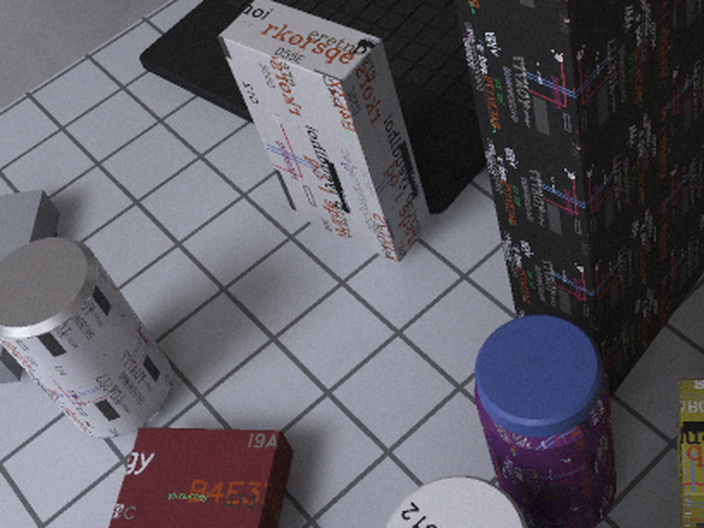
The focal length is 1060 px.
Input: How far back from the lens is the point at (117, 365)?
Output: 619 millimeters
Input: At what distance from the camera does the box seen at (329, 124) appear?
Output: 607 millimeters
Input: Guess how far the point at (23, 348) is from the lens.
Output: 582 millimeters
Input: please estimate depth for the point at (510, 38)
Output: 404 millimeters
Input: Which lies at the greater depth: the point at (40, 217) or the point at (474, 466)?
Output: the point at (40, 217)
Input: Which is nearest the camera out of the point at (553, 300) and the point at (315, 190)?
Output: the point at (553, 300)
